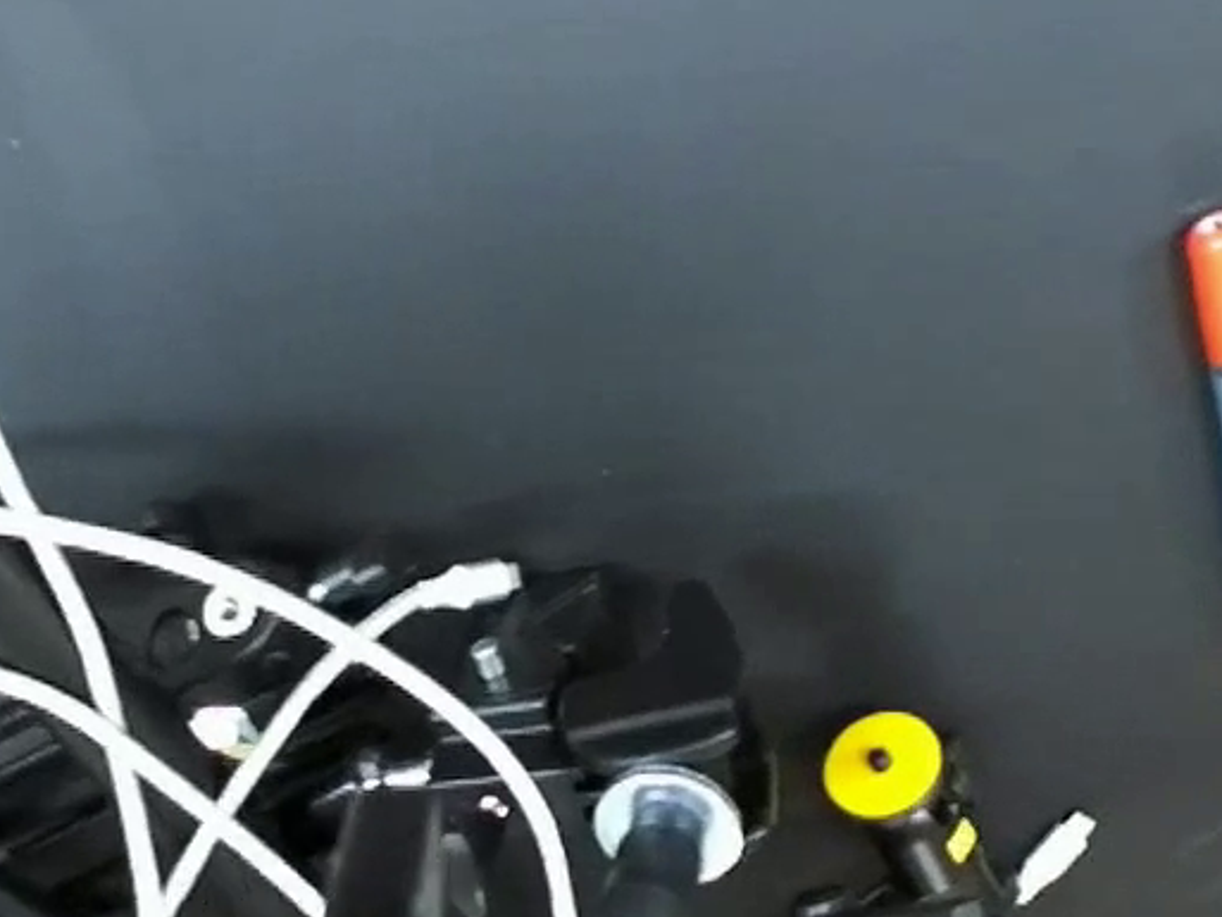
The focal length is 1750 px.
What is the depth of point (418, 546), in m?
0.500
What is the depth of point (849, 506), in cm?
49.4
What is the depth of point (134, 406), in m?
0.480
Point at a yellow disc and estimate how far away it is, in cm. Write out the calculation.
Pixel: (884, 756)
Opposite edges: (823, 766), (942, 766)
Size in pixels = 942 - 823 = 119 px
Actual size ≈ 3.4 cm
Distance = focal length · actual size / size in pixels = 1750 · 3.4 / 119 = 50.0 cm
